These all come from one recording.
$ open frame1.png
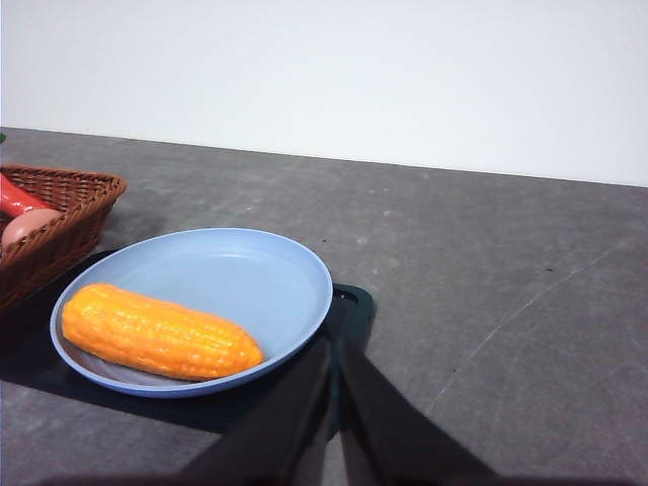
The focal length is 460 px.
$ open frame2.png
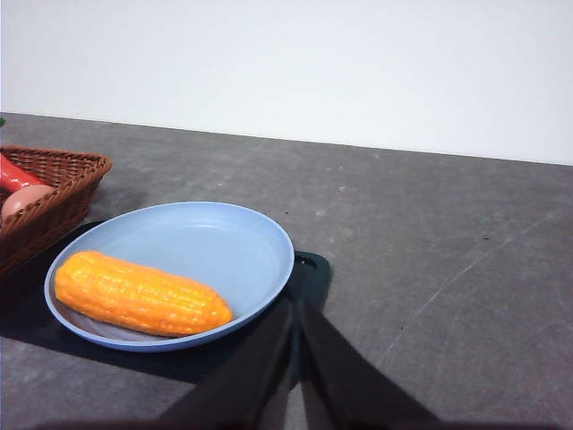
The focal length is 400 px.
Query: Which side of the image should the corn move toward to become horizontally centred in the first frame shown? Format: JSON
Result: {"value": "right"}
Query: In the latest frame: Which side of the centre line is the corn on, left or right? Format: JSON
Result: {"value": "left"}
